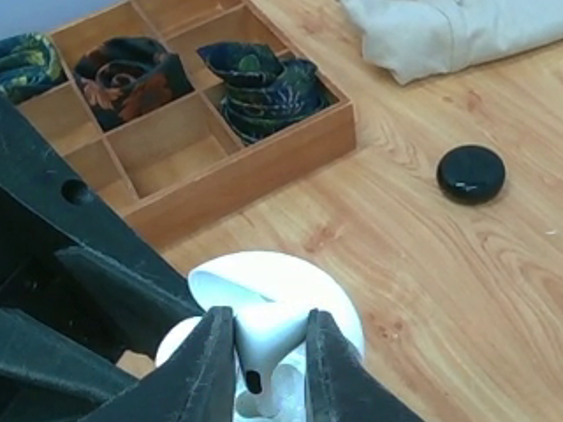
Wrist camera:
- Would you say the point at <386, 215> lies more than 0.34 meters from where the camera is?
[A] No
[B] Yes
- B
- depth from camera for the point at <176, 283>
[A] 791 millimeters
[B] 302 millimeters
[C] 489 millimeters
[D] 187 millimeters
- D
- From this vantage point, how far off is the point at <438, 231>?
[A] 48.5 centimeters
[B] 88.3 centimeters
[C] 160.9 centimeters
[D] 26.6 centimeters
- A
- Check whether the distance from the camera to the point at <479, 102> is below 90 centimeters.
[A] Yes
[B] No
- A
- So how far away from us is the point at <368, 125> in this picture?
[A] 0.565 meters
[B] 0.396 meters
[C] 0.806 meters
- A
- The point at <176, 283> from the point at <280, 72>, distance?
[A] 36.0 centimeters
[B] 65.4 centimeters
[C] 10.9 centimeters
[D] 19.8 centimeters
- A
